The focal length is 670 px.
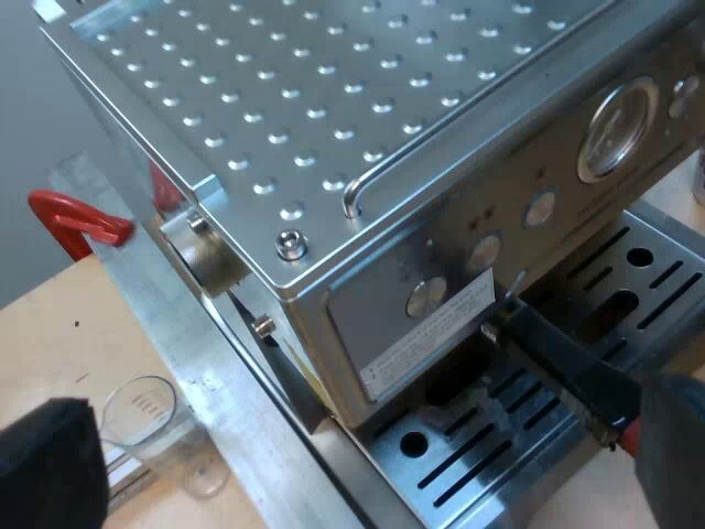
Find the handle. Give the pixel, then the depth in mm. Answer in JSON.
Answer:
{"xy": [562, 369], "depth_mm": 307}

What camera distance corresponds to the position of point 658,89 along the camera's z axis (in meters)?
0.27

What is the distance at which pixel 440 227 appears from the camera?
23.0cm

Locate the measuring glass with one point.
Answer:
[149,424]

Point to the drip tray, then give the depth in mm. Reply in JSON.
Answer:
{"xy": [463, 463], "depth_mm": 437}

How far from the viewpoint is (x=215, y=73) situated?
27.4 centimetres

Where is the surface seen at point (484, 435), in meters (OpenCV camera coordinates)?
(0.082, 0.103, 0.446)

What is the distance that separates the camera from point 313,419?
0.47m

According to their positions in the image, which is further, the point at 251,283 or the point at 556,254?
the point at 556,254

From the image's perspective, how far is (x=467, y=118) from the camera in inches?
8.84

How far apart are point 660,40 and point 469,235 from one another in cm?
9.8

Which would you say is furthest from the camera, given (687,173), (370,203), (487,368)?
(687,173)

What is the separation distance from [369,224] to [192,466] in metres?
0.34

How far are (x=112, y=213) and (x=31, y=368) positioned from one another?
0.16m

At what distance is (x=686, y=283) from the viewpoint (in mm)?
479

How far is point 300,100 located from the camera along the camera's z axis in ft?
0.83

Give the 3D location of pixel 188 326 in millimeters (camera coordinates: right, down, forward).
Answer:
(-143, 38, 555)

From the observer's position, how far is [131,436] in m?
0.47

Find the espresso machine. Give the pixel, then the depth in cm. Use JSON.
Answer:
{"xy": [331, 143], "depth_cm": 23.6}

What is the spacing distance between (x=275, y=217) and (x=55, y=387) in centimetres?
47.6

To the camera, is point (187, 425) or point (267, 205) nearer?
point (267, 205)
